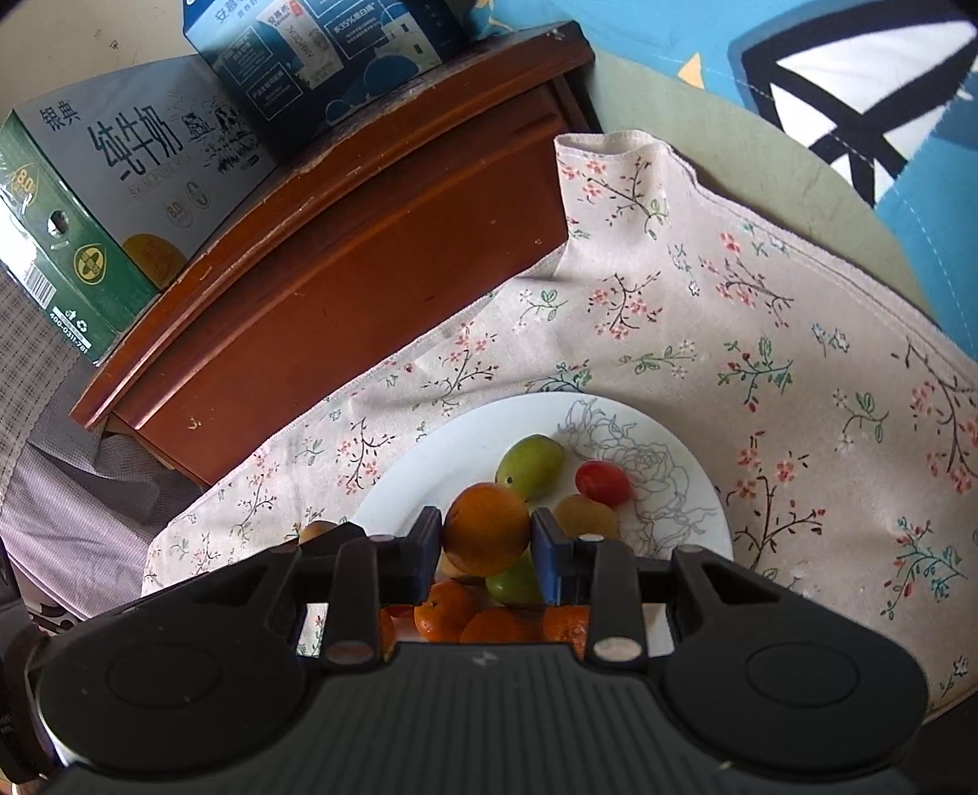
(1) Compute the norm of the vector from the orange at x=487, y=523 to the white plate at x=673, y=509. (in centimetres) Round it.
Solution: 9
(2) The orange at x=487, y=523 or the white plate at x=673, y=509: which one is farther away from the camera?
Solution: white plate
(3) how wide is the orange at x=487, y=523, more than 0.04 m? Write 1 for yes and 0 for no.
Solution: 0
